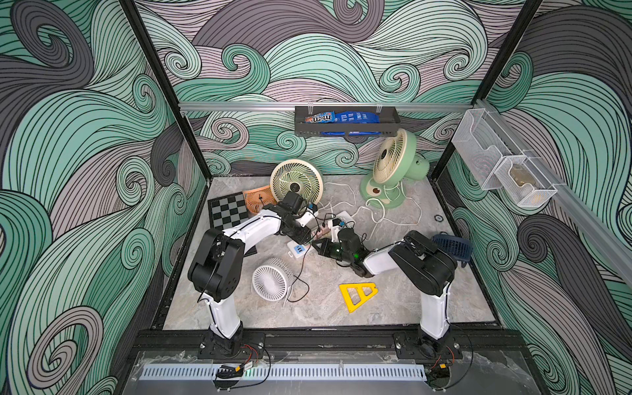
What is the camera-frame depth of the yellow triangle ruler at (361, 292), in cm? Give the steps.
Actual size ≈ 13.2 cm
Edge pixels: (344, 298), (378, 287)
Size in pixels = √((378 − 344)² + (298 − 287)²) = 36 px
Focal length ≈ 240 px
Distance from the camera = focal length × actual size ÷ size in pixels = 240 × 13.2 ÷ 36 = 88.0 cm
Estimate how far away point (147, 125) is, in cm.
83.3
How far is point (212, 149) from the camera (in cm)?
115.4
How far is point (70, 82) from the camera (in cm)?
56.9
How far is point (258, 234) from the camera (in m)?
0.591
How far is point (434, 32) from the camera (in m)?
0.791
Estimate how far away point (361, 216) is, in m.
1.073
